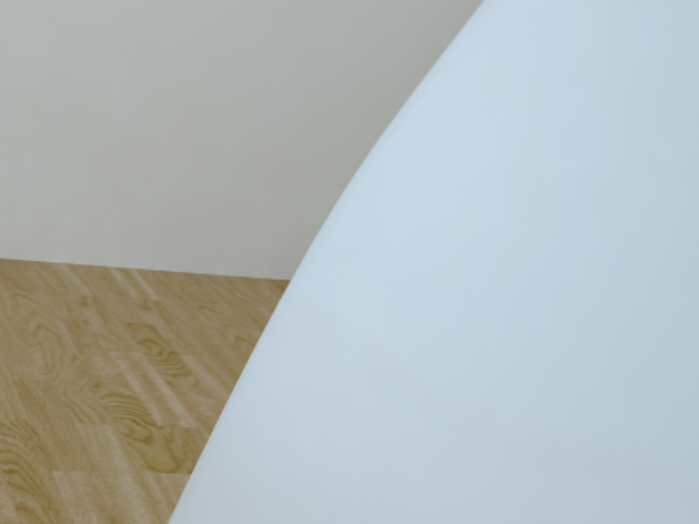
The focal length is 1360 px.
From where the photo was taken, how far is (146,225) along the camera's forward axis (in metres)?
3.68

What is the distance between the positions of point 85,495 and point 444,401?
70.3 inches

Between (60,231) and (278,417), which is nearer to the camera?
(278,417)

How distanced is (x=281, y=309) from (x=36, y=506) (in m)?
1.66

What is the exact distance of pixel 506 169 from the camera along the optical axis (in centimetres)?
42

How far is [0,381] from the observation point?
2.58m

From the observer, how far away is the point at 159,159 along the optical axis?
3647mm

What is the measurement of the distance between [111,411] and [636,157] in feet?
7.30

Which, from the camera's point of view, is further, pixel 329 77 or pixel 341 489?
pixel 329 77

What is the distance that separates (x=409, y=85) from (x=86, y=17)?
947 mm

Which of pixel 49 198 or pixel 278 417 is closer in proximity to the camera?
pixel 278 417

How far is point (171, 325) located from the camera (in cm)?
318

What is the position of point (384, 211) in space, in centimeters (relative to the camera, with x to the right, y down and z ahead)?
(1, -2, 46)

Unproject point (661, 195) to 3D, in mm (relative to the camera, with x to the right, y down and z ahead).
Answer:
(84, -18, 370)

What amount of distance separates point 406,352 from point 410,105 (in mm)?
85

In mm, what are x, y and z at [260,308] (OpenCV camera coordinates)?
(-227, 115, 3491)

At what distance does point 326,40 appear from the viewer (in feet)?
12.3

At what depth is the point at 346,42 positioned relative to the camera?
148 inches

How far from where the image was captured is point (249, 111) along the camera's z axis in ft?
12.2

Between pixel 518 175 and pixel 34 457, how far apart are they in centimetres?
194

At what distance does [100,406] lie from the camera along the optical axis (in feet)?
8.34

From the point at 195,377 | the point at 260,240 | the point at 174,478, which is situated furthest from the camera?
the point at 260,240

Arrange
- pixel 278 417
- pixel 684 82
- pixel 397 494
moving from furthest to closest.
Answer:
pixel 278 417
pixel 397 494
pixel 684 82
